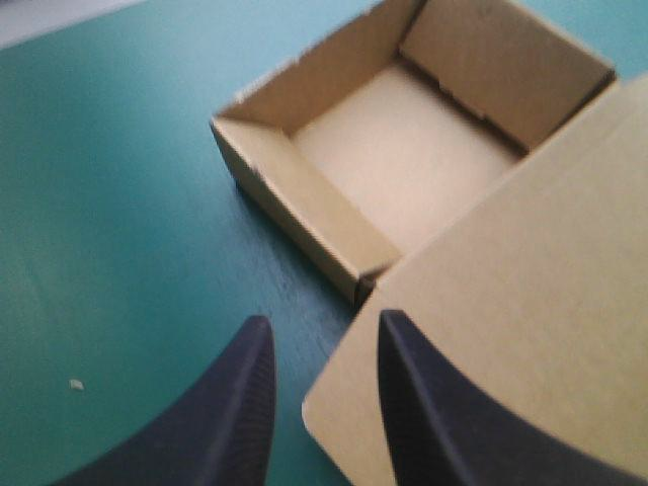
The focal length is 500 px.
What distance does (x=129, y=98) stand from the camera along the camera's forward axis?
54.5 centimetres

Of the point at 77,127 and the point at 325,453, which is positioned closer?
the point at 325,453

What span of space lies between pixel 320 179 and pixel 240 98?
107 millimetres

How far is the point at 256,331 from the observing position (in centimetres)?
10.5

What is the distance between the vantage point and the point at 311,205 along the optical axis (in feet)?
1.334

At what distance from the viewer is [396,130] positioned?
1.694 ft

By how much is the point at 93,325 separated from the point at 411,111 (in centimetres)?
36.8

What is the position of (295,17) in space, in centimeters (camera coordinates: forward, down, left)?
(58.0, -23.1, 2.9)

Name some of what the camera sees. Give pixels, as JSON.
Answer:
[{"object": "lid", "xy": [506, 303]}]

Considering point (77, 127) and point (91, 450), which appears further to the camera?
point (77, 127)

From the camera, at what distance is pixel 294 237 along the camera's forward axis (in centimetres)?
44.7

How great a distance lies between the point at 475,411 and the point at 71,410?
428 millimetres

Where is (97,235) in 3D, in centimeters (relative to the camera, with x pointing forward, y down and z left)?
(47.9, 1.7, 21.1)

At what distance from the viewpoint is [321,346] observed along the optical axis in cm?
42.7

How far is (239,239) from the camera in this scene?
471 mm

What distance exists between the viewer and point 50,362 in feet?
1.413
